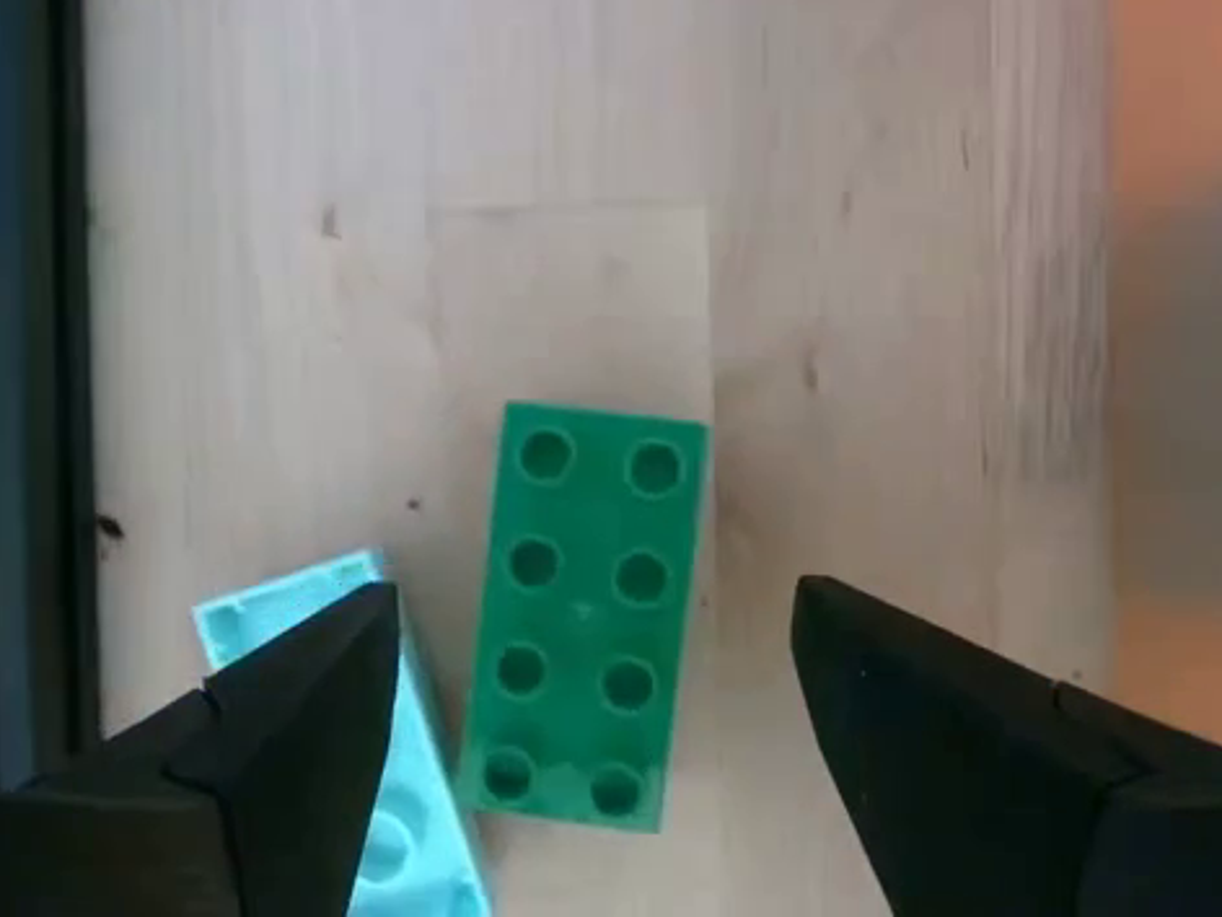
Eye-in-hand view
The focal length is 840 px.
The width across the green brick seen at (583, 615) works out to 0.029 m.
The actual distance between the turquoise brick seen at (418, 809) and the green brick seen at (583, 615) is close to 0.045 m.
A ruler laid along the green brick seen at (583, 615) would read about 0.059 m.
